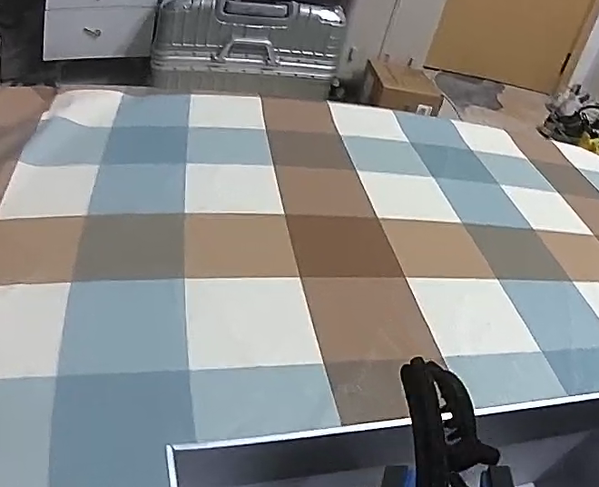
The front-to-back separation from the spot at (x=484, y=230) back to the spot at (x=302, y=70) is 101.4cm.
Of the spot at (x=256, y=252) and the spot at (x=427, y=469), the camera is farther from the spot at (x=256, y=252).
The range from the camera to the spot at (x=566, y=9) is 208.7cm.
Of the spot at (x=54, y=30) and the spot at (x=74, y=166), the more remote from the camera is the spot at (x=54, y=30).
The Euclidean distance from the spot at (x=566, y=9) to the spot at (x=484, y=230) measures 221.0cm.
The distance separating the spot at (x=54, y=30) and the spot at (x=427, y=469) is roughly 168.6cm.
